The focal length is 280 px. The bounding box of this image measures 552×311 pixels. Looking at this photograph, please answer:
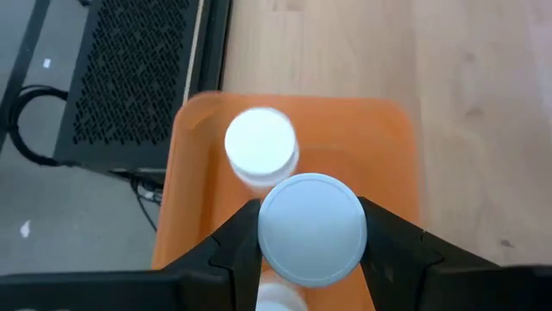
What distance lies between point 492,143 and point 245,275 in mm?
220

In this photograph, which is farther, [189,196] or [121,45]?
[121,45]

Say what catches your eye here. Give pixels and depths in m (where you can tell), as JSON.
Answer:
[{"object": "cap", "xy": [272, 233], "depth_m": 0.090}, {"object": "white pill bottle", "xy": [310, 228], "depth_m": 0.090}, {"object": "basket", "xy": [379, 147]}]

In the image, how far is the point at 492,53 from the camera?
227 millimetres

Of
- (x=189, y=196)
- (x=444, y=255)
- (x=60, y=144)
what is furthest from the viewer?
(x=60, y=144)

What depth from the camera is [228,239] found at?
7.2 centimetres

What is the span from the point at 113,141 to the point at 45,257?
808 millimetres

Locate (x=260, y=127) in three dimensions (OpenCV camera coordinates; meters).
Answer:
(-0.009, -0.016, 0.141)

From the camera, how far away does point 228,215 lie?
0.197m

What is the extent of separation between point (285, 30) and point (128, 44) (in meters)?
0.466

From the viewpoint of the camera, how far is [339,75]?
227mm

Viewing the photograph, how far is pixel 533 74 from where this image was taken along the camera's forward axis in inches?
8.70

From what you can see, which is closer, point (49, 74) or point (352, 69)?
point (352, 69)

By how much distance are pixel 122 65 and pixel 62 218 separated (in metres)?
0.789

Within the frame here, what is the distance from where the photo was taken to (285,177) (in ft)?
0.481

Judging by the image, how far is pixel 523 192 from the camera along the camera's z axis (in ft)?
0.648

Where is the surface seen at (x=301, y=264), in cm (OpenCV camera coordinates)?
(0.7, 3.3, 8.7)

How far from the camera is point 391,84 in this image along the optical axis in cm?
22.3
